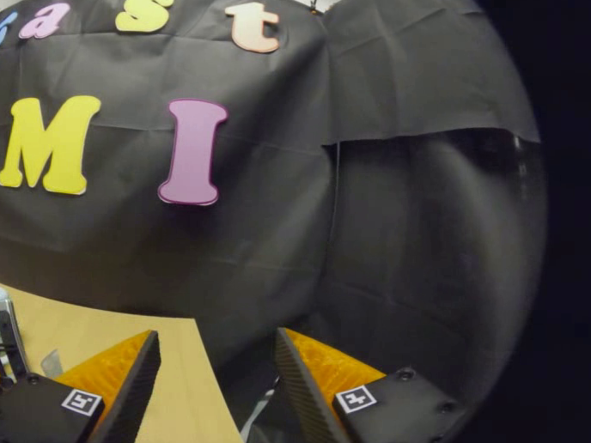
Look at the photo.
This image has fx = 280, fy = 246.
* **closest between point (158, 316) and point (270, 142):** Point (158, 316).
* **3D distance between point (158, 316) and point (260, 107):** 30.7 inches.
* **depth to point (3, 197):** 18.8 inches.
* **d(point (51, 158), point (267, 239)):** 27.6 inches.
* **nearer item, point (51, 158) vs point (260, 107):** Point (51, 158).
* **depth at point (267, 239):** 33.8 inches.
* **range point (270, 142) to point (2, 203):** 33.8 inches.
